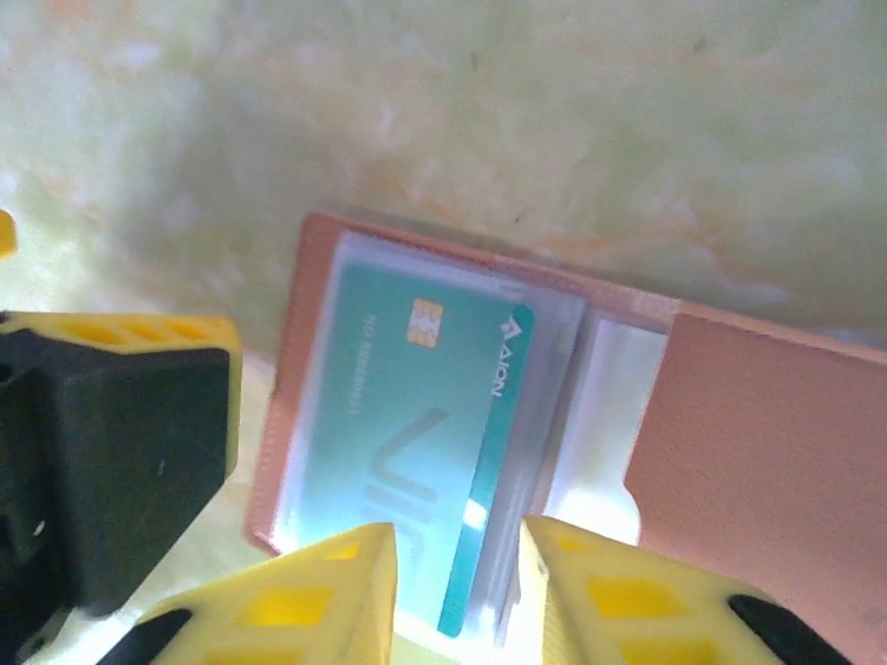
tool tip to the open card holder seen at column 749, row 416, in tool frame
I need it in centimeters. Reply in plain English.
Shift 6.3 centimetres to the right, 0.8 centimetres up and 2.8 centimetres forward.

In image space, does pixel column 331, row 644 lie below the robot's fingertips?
Yes.

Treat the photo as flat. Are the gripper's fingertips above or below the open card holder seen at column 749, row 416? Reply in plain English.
In the photo, the gripper's fingertips are below the open card holder seen at column 749, row 416.

